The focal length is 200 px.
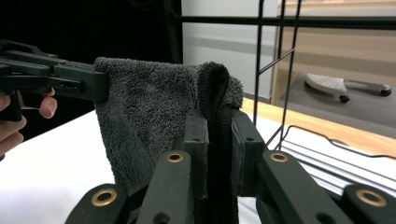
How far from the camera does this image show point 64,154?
42.4 centimetres

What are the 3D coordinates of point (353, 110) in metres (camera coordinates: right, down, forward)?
(1.124, -0.014, 1.444)

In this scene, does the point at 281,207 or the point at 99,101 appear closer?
the point at 281,207

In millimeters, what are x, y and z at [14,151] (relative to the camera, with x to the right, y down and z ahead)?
(-404, 87, 445)

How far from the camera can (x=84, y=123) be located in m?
0.52

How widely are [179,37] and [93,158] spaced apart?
1.42 meters

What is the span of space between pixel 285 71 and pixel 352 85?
70.4 cm

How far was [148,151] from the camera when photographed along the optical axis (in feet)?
0.46

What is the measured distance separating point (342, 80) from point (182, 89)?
1.94 m

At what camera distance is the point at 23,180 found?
0.37 metres

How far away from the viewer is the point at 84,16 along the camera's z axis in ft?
3.98

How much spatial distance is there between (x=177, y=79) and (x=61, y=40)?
1.35 meters

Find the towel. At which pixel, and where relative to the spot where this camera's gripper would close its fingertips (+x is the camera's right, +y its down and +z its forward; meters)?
[150,115], offset (-0.042, -0.006, 0.029)

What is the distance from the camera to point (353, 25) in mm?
820

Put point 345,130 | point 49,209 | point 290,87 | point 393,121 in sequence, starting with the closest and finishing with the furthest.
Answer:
point 49,209 < point 345,130 < point 393,121 < point 290,87

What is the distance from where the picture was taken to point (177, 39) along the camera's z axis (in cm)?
160.3

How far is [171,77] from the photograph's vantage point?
0.13 metres

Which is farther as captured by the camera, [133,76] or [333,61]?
[333,61]
